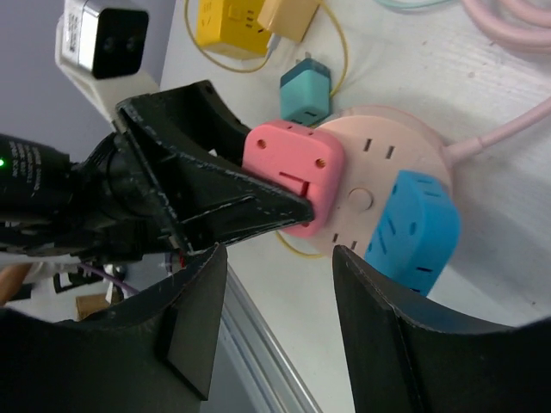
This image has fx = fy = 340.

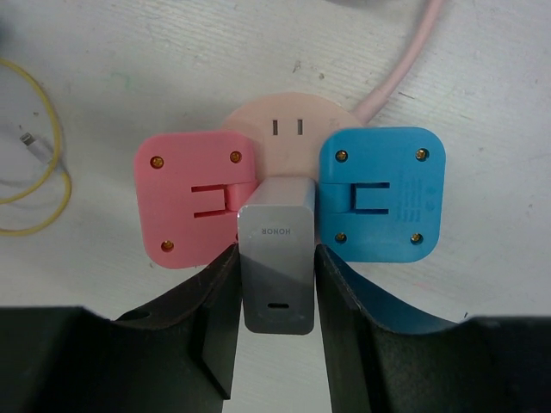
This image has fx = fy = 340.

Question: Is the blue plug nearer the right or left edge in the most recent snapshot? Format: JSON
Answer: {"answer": "right"}

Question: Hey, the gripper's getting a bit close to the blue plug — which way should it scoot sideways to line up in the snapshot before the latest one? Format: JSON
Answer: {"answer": "right"}

